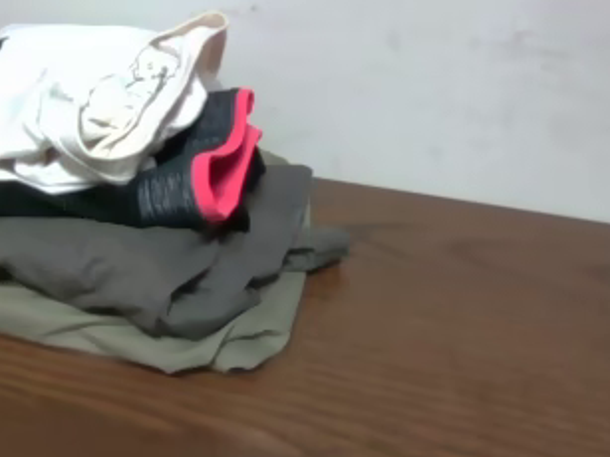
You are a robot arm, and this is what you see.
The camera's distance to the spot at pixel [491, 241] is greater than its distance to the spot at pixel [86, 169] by 15.5 centimeters.
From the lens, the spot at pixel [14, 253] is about 35.7 centimeters away.
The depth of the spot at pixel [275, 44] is 58.6 centimeters.
